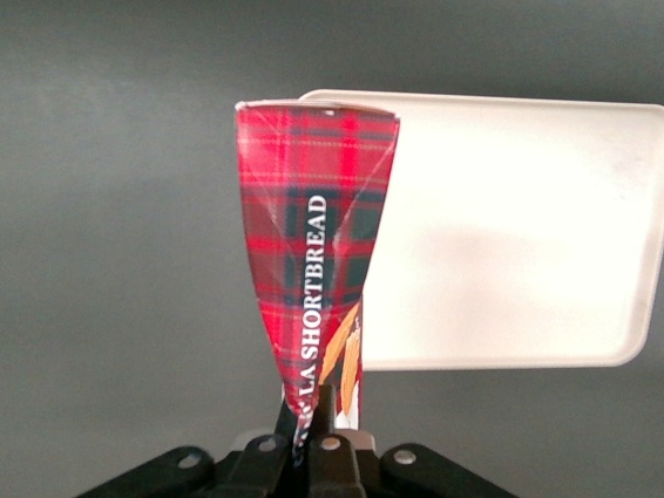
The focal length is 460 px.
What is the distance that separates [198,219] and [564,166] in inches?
13.98

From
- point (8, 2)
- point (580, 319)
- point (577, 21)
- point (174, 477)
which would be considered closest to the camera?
point (174, 477)

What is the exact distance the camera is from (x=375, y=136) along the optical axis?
0.11 metres

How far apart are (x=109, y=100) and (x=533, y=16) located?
385mm

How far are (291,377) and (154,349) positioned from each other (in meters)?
0.38

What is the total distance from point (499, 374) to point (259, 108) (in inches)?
17.82

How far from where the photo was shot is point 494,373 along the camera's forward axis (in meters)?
0.48

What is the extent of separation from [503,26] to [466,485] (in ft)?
1.39

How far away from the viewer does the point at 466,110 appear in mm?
422

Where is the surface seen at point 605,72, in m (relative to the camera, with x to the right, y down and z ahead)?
(0.257, -0.166, 0.424)

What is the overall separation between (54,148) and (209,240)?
15.6cm

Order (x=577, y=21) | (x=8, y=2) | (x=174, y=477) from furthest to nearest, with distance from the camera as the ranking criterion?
(x=577, y=21) → (x=8, y=2) → (x=174, y=477)

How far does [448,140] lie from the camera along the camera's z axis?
1.401 feet

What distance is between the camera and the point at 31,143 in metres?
0.41

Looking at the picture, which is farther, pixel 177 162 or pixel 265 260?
pixel 177 162

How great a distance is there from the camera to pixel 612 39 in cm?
41.8

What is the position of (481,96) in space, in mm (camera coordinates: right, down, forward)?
(138, -141, 421)

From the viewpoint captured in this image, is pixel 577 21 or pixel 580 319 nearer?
pixel 577 21

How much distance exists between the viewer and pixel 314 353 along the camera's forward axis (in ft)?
0.38

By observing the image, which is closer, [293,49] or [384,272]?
[293,49]

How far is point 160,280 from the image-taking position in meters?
0.44

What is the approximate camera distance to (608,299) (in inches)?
18.46

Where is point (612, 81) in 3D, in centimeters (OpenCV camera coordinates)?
(26.5, -15.8, 42.6)
